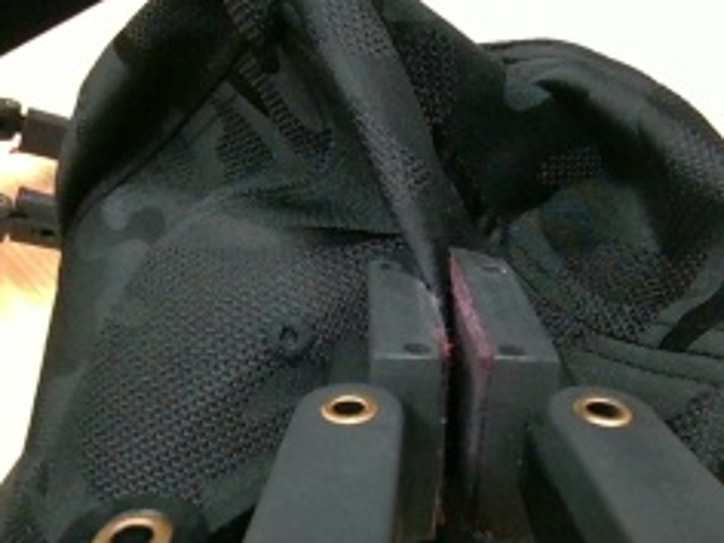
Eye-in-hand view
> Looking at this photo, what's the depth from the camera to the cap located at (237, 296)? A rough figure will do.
11 cm or so.
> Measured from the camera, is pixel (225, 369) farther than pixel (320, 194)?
No
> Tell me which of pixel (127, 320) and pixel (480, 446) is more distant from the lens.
Pixel (127, 320) is farther.
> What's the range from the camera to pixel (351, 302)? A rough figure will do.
It's 11 cm away.
